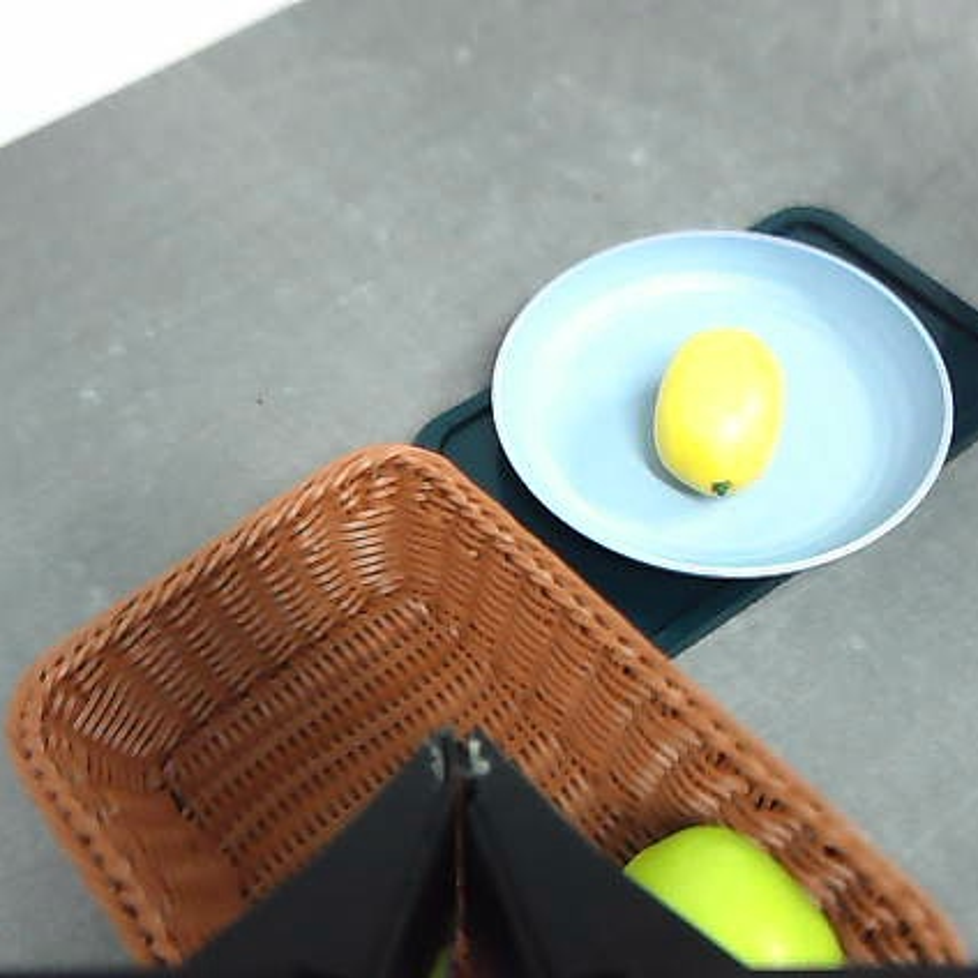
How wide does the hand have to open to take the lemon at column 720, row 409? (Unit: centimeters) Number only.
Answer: 5.3
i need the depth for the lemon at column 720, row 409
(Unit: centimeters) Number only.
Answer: 43.8
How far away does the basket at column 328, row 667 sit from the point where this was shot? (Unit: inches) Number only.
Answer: 17.3
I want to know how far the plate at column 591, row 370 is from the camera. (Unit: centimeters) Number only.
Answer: 51.7
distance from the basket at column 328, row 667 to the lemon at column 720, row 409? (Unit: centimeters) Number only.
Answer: 19.7
